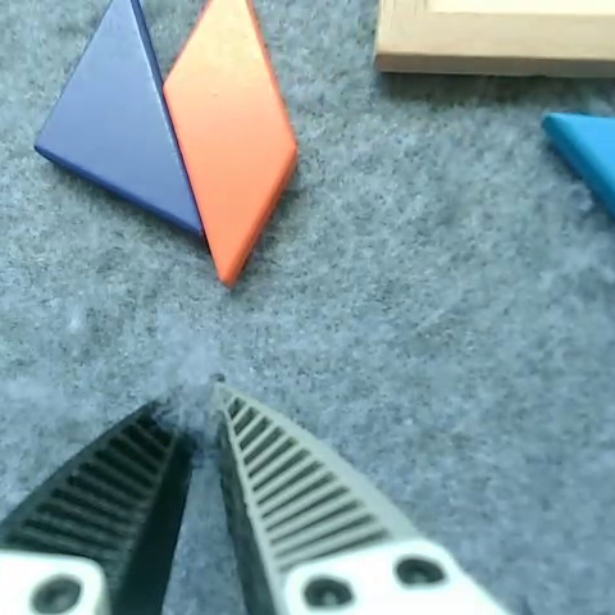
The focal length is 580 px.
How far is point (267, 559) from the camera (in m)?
0.08
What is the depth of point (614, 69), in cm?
12.5
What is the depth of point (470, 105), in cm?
13.3
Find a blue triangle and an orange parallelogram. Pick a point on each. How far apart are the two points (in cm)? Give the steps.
Blue triangle: pixel (106, 131), depth ≈ 13.7 cm
Orange parallelogram: pixel (226, 108), depth ≈ 13.2 cm
Gap across the image ≈ 2.8 cm
Depth gap = 13.7 − 13.2 = 0.5 cm
Total distance = √(gap across the image² + depth gap²) = √(2.8² + 0.5²) = 2.8 cm
